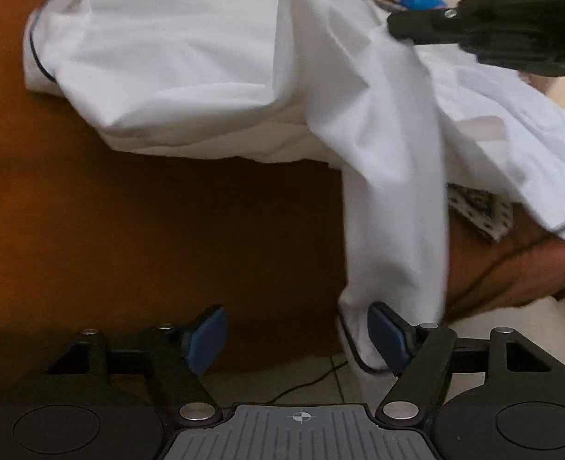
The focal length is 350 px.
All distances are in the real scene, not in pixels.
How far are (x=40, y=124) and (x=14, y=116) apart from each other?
26mm

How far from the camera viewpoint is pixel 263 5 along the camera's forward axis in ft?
0.96

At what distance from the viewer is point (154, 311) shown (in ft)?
0.52

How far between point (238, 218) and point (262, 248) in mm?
21

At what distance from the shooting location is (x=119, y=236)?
0.17m

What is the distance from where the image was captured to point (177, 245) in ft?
0.57

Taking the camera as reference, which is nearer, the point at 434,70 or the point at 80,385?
the point at 80,385

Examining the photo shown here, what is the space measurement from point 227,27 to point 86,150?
15.1cm

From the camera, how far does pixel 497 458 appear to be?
43 mm

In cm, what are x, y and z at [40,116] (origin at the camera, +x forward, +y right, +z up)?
(17.9, -16.1, 7.4)

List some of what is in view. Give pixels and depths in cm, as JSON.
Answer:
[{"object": "orange bed", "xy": [122, 214], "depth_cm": 17.0}]

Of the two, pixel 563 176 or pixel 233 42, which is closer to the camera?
pixel 233 42

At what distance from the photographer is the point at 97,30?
21.1 cm

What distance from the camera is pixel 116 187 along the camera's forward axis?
17.5cm

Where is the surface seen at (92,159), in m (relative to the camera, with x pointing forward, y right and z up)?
(0.177, -0.111, 0.040)

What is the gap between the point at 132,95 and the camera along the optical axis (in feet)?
0.58

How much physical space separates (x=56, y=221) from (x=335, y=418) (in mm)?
166

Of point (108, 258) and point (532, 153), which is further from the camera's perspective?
point (532, 153)
